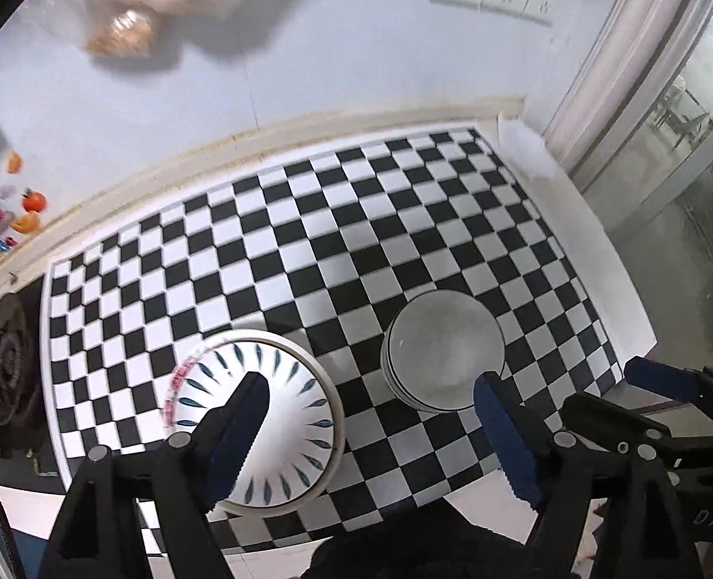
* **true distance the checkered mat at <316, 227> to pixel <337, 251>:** 1.9 inches.
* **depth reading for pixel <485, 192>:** 18.2 inches.
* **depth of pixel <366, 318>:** 14.8 inches.
